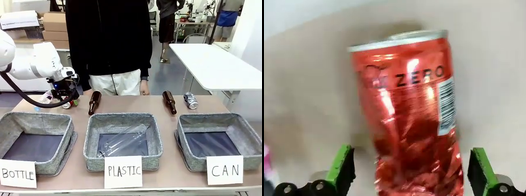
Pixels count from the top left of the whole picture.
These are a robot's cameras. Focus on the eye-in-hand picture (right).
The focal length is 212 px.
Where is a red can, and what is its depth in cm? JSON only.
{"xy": [408, 125], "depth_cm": 10.7}
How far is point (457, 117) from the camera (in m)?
0.15
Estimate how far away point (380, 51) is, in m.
0.10
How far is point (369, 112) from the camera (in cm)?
11.0
